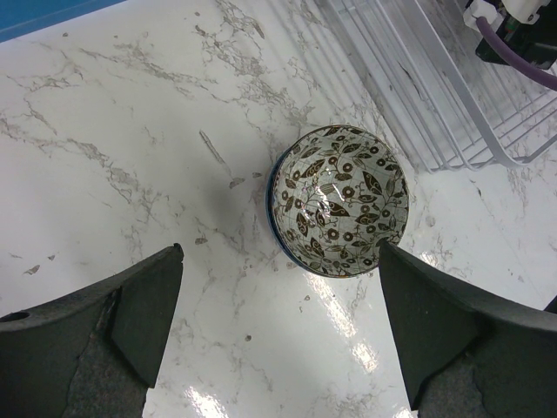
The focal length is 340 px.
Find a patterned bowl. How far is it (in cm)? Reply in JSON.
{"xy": [337, 192], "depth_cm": 30.9}
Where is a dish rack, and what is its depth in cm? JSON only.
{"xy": [436, 83], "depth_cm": 40.4}
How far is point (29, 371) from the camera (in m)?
0.06
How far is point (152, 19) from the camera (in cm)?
31.5
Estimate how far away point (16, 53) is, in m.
0.28
